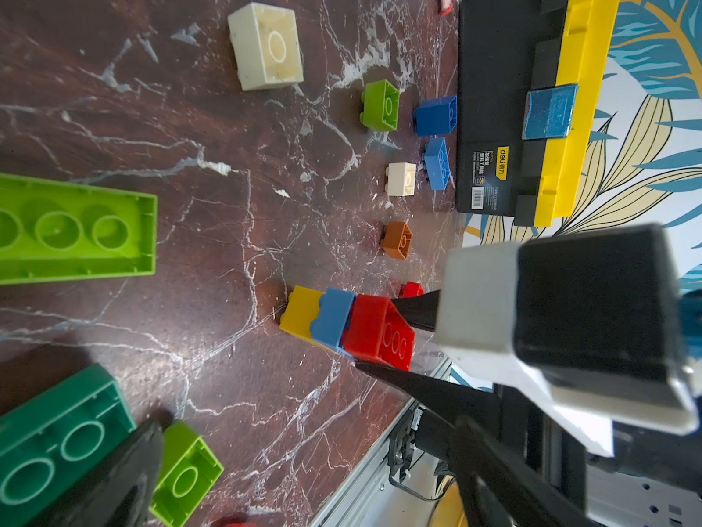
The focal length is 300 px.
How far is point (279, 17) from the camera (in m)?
0.152
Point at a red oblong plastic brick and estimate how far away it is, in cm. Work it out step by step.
Position in the image: (379, 337)
Opposite edges: (373, 362), (388, 299)
Apparent size = √((388 − 373)² + (362 − 299)²) = 65 px
True size ≈ 3.3 cm
Distance = focal length × true size ÷ apparent size = 300 × 3.3 ÷ 65 = 15.2 cm
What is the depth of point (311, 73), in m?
0.211
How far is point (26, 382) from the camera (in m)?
0.110
